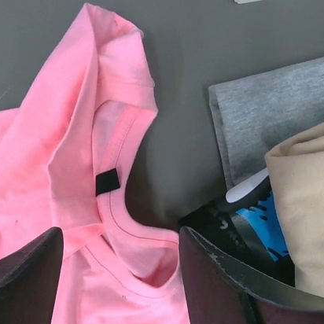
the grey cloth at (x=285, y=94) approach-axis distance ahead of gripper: 10.2 cm
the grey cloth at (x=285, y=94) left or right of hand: Right
